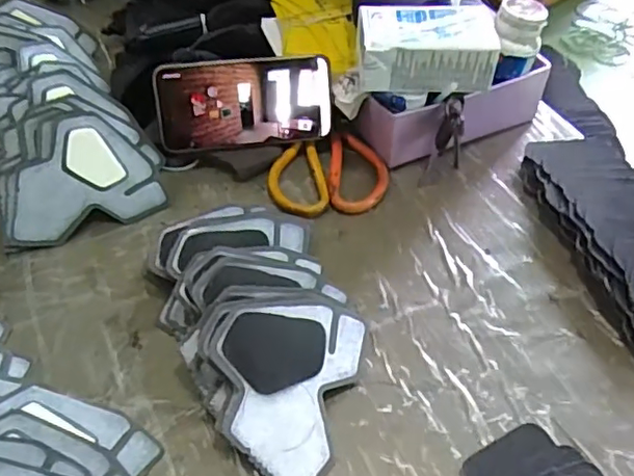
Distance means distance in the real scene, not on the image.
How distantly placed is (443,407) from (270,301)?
13.5cm

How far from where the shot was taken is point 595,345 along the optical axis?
0.444 metres

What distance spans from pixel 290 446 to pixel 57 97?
0.368 metres

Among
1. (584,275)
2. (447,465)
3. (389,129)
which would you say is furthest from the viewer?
(389,129)

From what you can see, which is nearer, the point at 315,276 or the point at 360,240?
the point at 315,276

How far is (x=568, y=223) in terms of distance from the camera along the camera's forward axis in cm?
49.2

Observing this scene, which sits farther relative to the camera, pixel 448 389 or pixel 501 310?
pixel 501 310

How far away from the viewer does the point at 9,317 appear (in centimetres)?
46.6

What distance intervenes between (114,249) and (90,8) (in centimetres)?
42.9

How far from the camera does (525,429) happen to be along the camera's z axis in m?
0.402

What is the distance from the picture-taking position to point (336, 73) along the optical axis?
56.1cm

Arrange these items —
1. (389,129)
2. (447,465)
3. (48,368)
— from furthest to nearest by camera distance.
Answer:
(389,129), (48,368), (447,465)

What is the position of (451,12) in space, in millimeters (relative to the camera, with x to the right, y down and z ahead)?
(112, -187, 518)

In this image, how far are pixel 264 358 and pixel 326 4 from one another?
0.384 meters

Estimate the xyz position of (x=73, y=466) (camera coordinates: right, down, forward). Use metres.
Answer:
(-0.149, 0.140, 0.373)

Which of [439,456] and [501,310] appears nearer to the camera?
[439,456]

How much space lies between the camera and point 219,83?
0.548 m

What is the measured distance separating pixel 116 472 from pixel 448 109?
1.238 ft

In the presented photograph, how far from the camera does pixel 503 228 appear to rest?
52.1 cm

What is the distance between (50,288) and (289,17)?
1.122 ft

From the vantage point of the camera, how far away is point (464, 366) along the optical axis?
17.11 inches

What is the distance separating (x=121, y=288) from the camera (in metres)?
0.486

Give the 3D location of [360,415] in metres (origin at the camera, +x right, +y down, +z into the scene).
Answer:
(0.029, 0.117, 0.409)
